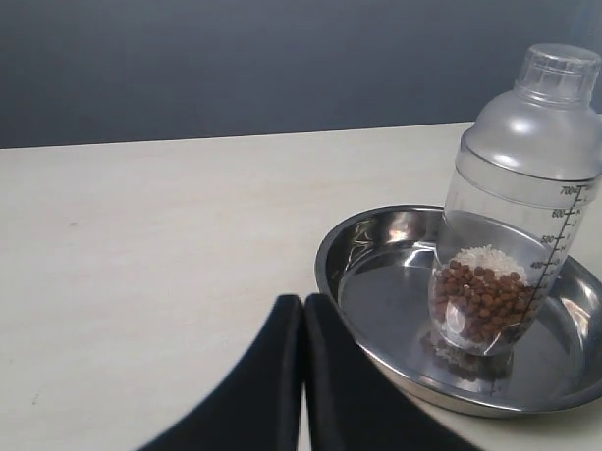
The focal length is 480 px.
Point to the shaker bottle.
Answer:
[515,216]

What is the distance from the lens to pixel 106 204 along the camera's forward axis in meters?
0.501

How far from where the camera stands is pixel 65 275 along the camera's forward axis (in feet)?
1.322

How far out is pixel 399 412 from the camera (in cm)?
6.8

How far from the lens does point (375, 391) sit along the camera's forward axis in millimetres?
74

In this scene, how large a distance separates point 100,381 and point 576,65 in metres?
0.335

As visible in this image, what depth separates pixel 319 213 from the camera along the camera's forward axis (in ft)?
1.723

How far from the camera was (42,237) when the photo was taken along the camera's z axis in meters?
0.443

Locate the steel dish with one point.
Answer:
[377,234]

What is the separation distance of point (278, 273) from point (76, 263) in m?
0.173

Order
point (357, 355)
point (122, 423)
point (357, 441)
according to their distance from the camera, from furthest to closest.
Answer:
1. point (122, 423)
2. point (357, 355)
3. point (357, 441)

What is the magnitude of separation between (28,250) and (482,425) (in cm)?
38.4

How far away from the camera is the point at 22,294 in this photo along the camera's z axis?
14.95 inches

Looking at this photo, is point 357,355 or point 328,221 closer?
point 357,355

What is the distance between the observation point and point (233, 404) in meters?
0.070

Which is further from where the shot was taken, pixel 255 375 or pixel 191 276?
pixel 191 276

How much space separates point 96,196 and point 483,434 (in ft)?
1.374

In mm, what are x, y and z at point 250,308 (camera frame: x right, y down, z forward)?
(-40, 66, 390)

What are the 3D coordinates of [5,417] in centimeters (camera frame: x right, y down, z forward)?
(-17.5, 11.3, 29.2)
